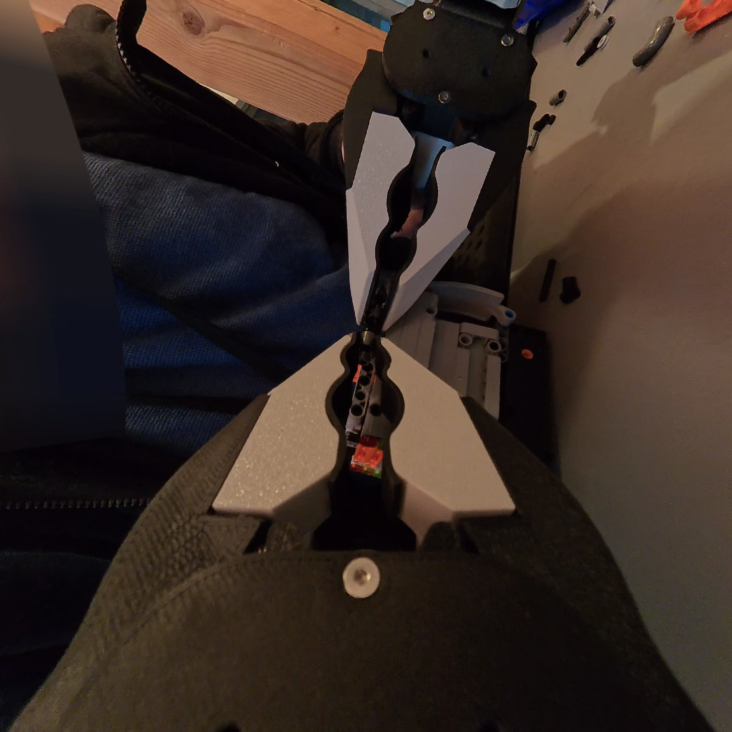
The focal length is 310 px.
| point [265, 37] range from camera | 660 millimetres |
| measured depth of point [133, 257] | 202 millimetres |
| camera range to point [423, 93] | 147 millimetres |
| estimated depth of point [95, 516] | 176 millimetres |
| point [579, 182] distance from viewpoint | 223 millimetres |
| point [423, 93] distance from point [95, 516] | 285 millimetres |
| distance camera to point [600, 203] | 194 millimetres |
